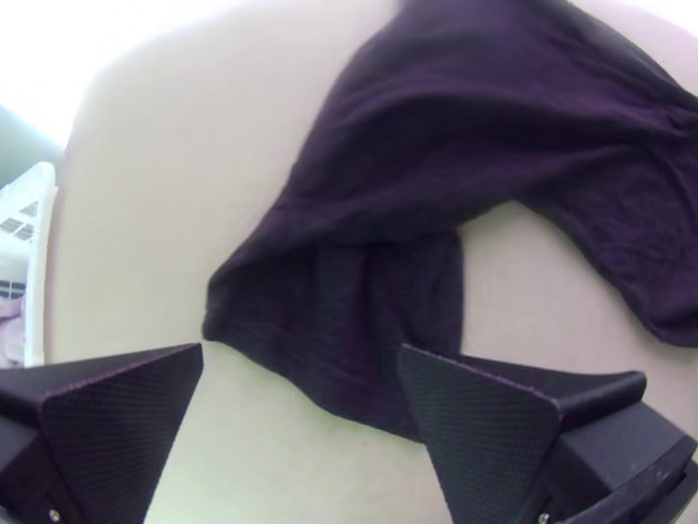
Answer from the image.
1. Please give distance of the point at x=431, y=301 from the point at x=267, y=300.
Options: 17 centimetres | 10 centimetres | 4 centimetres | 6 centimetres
10 centimetres
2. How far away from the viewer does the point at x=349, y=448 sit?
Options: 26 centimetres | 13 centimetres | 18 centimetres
18 centimetres
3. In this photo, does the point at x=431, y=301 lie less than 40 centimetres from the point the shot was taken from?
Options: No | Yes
Yes
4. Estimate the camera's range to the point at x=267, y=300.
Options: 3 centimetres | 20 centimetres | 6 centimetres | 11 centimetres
20 centimetres
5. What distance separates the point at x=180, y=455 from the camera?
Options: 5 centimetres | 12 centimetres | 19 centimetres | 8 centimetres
19 centimetres
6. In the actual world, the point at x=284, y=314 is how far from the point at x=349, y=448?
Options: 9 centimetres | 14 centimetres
9 centimetres
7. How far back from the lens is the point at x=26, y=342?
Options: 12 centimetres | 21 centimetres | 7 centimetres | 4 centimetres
21 centimetres
